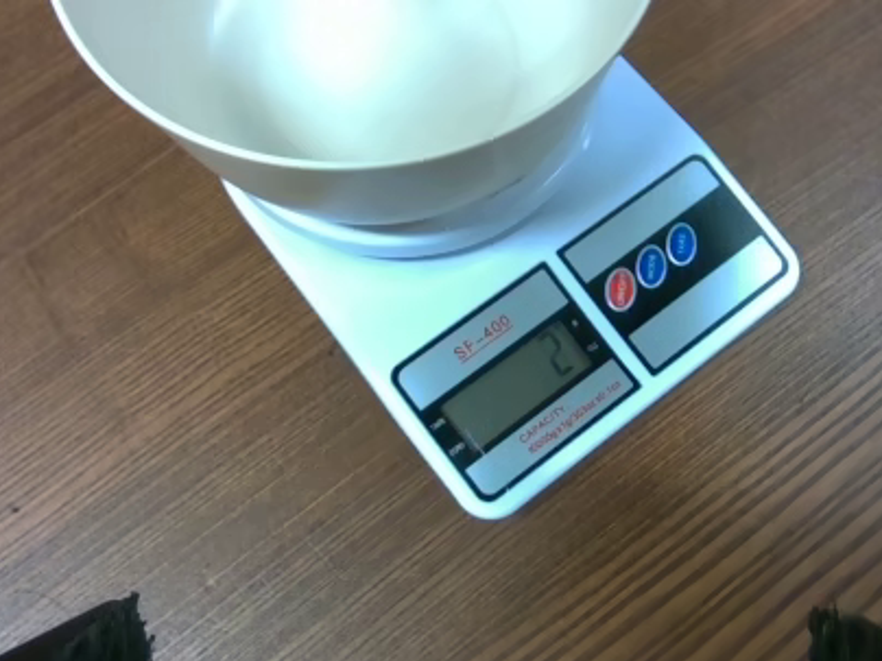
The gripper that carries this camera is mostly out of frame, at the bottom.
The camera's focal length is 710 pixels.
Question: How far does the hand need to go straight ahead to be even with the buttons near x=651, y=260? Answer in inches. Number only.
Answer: 7.0

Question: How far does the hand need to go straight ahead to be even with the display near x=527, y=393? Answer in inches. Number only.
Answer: 5.8

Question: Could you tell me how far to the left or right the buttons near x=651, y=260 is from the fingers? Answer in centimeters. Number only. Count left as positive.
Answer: -5.7

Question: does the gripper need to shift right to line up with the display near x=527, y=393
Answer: yes

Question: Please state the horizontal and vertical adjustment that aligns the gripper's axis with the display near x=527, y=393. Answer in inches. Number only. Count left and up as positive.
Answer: (-0.5, -1.3)

